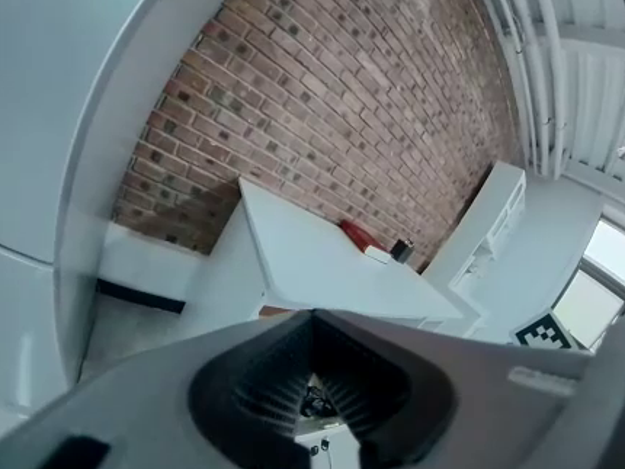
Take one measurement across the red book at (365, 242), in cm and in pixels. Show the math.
Real size ≈ 30.7 cm
Endpoints: (342, 219), (385, 262)
Size in pixels = √((385 − 342)² + (262 − 219)²) = 61 px
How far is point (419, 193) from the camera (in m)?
1.346
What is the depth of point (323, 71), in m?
0.780
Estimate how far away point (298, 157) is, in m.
0.903
